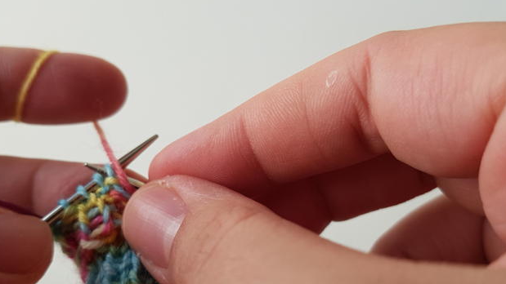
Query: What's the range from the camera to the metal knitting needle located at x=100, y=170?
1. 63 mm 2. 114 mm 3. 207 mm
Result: 2
